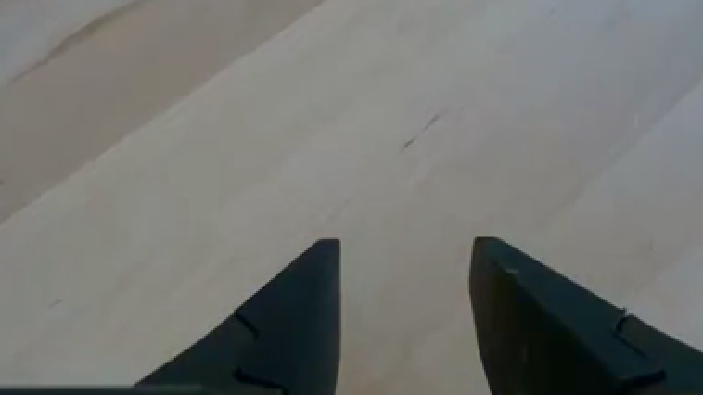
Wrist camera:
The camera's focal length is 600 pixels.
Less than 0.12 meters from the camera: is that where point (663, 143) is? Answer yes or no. no
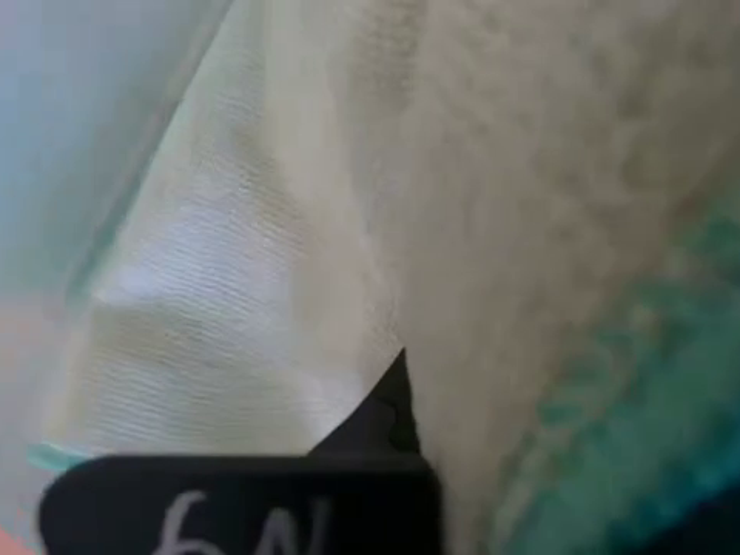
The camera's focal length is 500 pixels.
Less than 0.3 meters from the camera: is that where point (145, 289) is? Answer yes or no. yes
